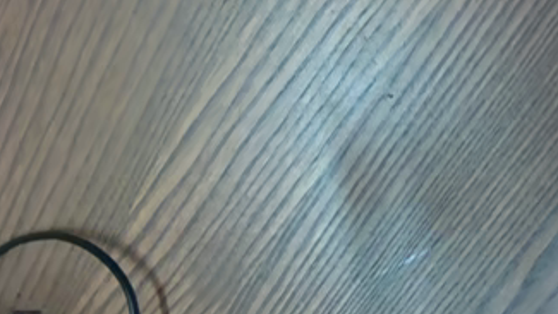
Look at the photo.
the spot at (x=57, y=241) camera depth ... 31.5 cm
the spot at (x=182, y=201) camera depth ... 28.9 cm
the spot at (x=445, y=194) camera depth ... 24.9 cm
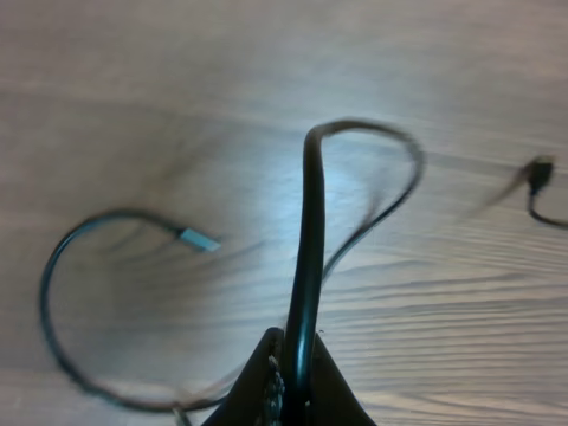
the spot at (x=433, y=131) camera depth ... 31.6 cm
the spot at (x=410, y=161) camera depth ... 31.6 cm
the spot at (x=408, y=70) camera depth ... 30.9 cm
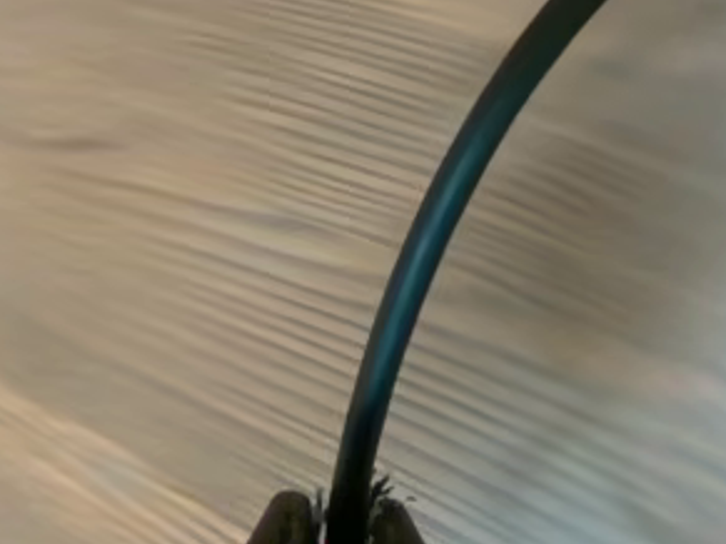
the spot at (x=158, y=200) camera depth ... 32.2 cm
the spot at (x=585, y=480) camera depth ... 25.7 cm
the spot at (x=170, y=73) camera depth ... 31.5 cm
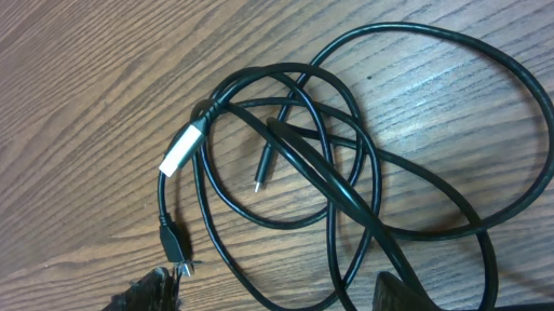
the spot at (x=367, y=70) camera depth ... 19.8 cm
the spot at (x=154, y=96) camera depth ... 26.1 cm
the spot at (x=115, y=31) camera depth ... 27.5 cm
